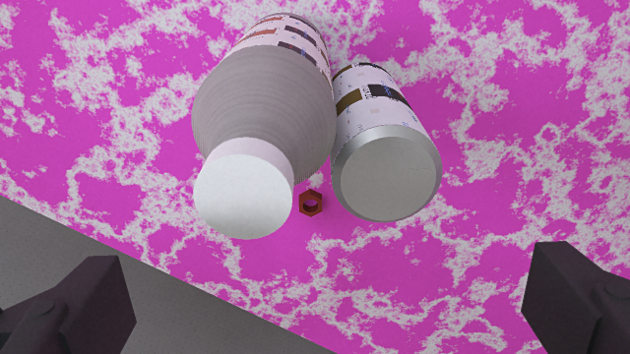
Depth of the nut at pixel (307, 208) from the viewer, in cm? about 35.7 centimetres
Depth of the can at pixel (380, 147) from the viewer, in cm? about 19.1 centimetres
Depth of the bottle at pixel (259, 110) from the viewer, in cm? about 14.8 centimetres
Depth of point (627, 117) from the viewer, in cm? about 32.5 centimetres
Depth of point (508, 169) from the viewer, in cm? about 34.6 centimetres
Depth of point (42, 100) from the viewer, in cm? about 31.9 centimetres
